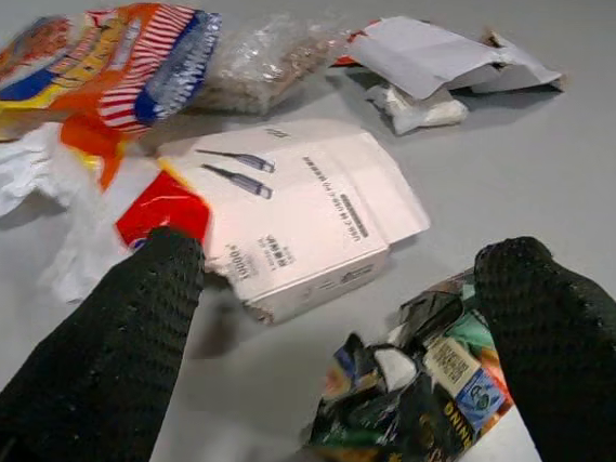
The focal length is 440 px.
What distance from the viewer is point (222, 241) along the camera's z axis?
0.152 metres

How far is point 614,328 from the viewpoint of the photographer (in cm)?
6.6

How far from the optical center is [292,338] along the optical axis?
16.3cm

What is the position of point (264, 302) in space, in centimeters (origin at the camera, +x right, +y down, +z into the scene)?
(-1.5, 2.4, 15.1)

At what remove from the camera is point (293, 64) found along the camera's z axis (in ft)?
0.866

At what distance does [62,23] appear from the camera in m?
0.210

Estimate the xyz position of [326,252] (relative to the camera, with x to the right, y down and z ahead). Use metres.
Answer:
(0.007, 0.008, 0.167)

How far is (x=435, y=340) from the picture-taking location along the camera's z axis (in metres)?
0.142

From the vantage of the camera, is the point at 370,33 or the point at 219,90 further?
the point at 370,33

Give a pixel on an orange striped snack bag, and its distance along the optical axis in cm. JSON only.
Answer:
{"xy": [91, 52], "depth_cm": 18.8}

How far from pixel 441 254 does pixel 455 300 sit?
0.059 m

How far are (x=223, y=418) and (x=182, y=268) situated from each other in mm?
72

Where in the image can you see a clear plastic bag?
(260, 58)

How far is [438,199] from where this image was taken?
24.1 centimetres

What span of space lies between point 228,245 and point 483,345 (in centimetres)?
9.2

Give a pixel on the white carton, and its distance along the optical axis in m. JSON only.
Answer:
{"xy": [297, 221], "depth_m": 0.171}

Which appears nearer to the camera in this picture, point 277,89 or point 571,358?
point 571,358

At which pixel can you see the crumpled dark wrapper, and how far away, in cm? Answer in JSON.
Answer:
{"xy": [417, 395], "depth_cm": 12.2}

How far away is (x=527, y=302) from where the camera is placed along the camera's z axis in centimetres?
8.3

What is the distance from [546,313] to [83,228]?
0.476 ft

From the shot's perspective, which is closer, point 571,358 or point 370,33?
point 571,358
